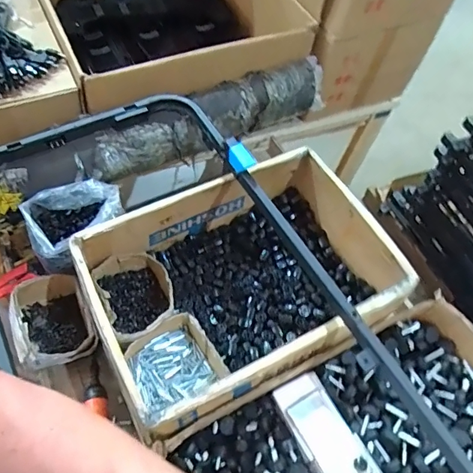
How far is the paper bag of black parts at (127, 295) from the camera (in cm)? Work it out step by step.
Endpoints: (105, 259), (138, 338)
Physical size ≈ 16.2 cm
Size in the image = √((138 - 105)² + (338 - 259)²) = 86 px
Focal length ≈ 440 px
Distance from the camera = focal length × physical size / size in the image = 440 × 16.2 / 86 = 82.9 cm
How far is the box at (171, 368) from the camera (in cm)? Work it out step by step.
Endpoints: (141, 415), (224, 362)
Physical size ≈ 17.2 cm
Size in the image = √((224 - 141)² + (415 - 362)²) = 98 px
Distance from the camera = focal length × physical size / size in the image = 440 × 17.2 / 98 = 77.2 cm
